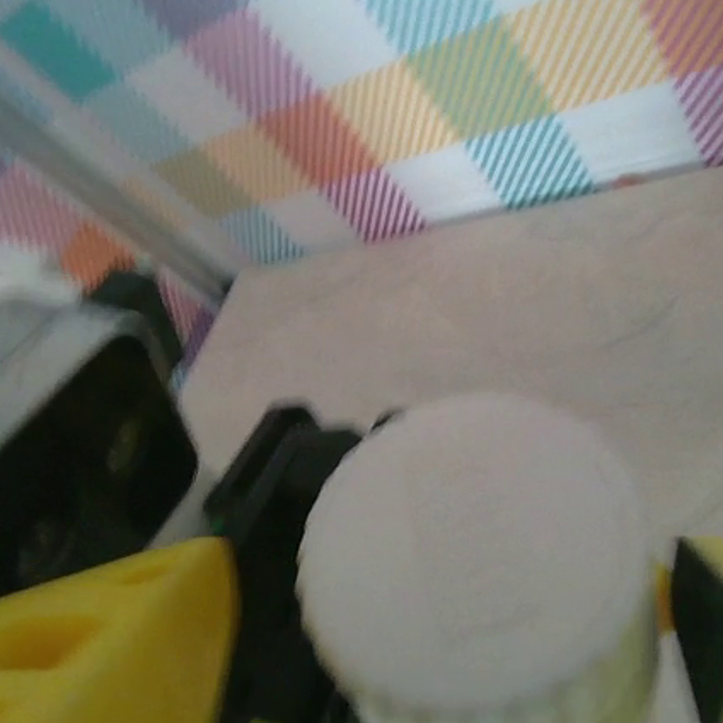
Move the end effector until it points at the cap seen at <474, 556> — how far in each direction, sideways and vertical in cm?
right by 0.2 cm and up by 1.8 cm
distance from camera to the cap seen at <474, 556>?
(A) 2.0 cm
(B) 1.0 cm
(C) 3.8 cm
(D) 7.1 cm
D
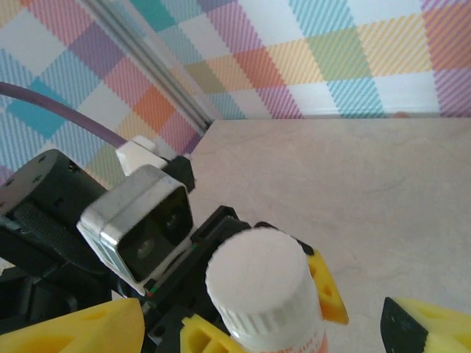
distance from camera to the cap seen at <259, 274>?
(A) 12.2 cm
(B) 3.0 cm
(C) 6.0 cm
A
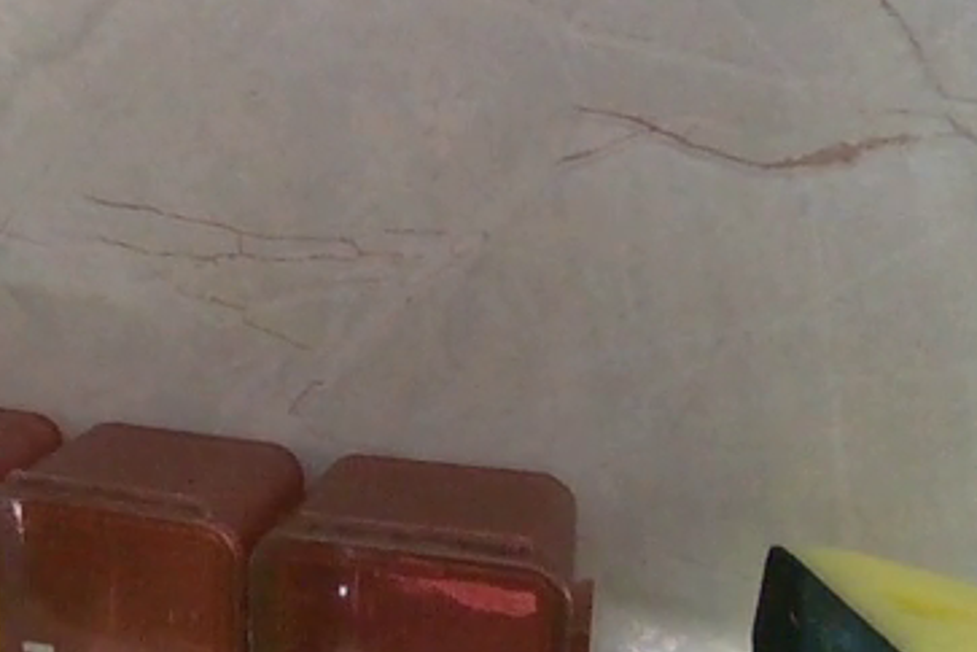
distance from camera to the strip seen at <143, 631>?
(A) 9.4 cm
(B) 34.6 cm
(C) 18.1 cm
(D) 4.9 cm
A
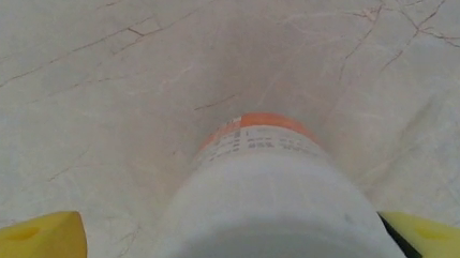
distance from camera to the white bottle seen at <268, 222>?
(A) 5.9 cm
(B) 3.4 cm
A
